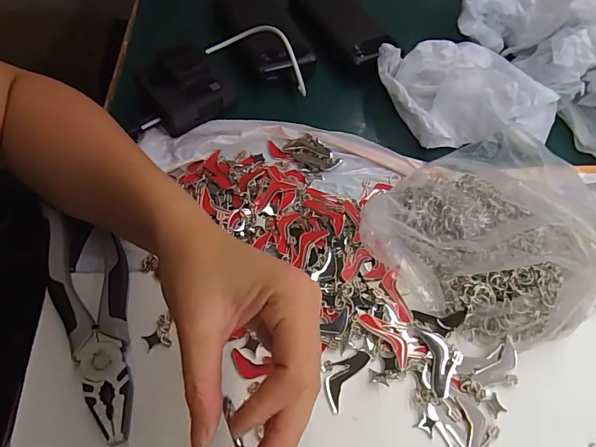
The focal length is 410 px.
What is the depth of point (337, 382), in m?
0.294
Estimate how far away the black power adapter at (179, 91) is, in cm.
39.9
